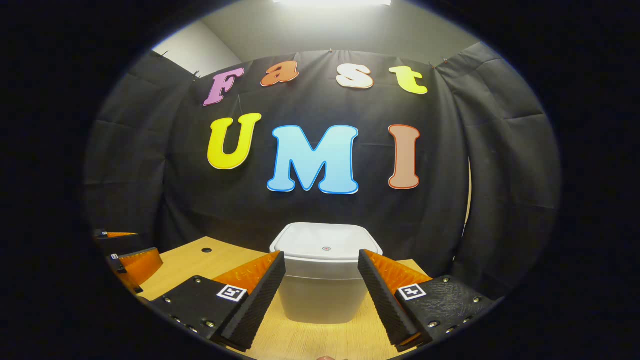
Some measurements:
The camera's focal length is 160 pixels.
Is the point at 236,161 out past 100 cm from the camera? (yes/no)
no
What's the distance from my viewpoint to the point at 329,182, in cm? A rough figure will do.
It's 58 cm away.
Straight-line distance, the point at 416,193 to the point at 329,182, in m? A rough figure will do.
0.38 m
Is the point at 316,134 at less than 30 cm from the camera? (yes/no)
no
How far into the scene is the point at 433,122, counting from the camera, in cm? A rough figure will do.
55 cm from the camera.
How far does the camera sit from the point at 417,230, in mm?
The camera is 611 mm from the point at 417,230.
